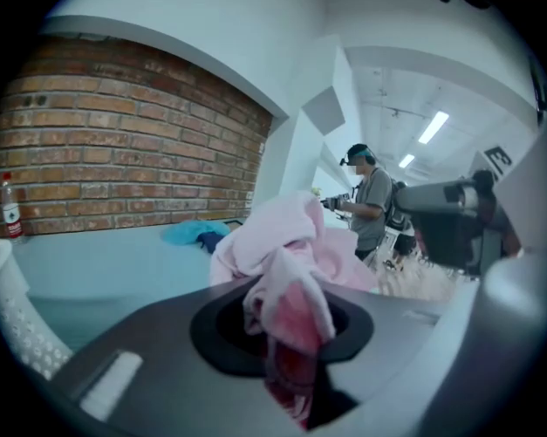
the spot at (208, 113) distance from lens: 441 millimetres
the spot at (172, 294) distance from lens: 239 millimetres
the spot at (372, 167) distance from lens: 824 millimetres
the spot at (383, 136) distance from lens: 2512 millimetres
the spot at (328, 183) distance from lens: 1969 millimetres
